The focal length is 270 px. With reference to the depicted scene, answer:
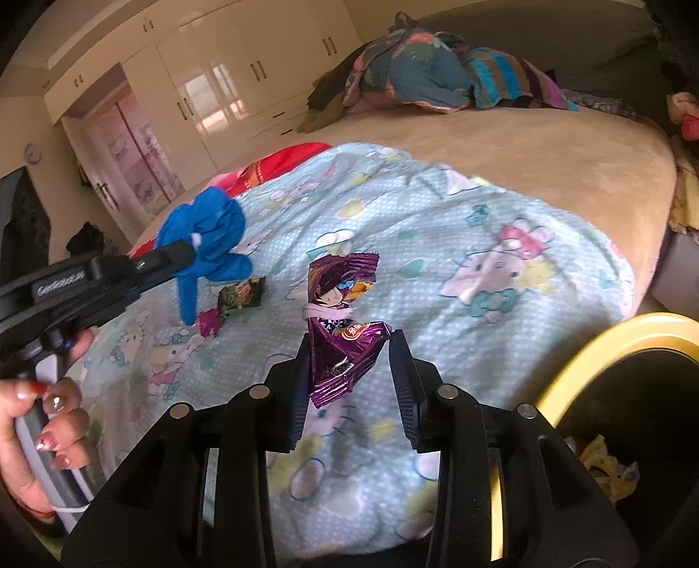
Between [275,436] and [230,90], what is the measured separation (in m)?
2.876

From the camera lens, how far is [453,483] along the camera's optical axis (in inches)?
1.72

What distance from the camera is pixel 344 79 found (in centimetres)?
116.8

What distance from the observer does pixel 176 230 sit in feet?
0.491

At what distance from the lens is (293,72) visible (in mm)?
2093

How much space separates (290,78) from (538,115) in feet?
8.092

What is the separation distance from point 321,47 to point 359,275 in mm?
3080

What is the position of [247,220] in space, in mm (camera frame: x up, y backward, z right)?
(111, -487, -197)

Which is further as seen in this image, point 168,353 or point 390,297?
point 168,353

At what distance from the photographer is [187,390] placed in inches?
8.48

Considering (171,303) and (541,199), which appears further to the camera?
(171,303)

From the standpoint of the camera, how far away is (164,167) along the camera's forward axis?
2.636 m

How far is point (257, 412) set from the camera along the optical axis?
0.068 meters

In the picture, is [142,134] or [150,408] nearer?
[150,408]

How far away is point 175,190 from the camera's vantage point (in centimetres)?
283.9

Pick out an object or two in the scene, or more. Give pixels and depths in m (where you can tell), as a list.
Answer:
- yellow-rimmed bin [612,341]
- crinkled purple snack wrapper [345,345]: 0.109 m

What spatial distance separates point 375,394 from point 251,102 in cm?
282.5

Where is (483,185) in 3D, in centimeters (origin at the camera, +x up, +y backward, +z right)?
(11.1, -28.0, 16.0)
